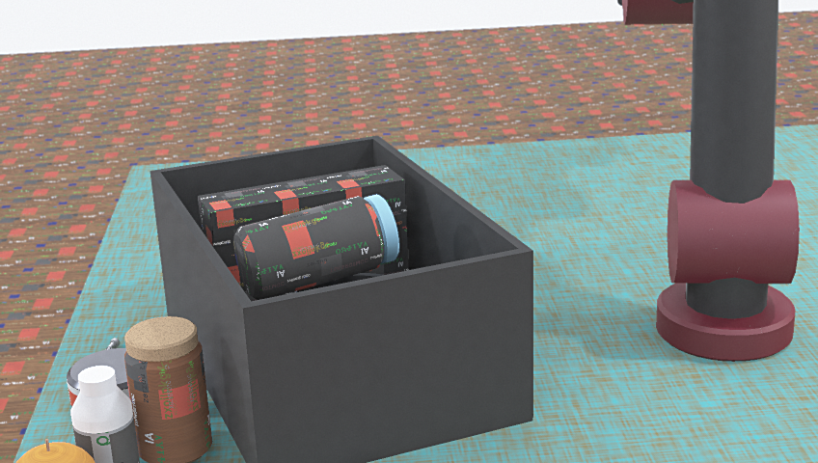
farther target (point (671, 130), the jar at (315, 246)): point (671, 130)
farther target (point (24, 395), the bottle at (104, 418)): point (24, 395)
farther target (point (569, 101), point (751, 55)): point (569, 101)
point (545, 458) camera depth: 106.8cm
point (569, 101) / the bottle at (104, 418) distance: 357.7cm
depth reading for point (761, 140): 118.9cm
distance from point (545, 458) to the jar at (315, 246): 27.7cm
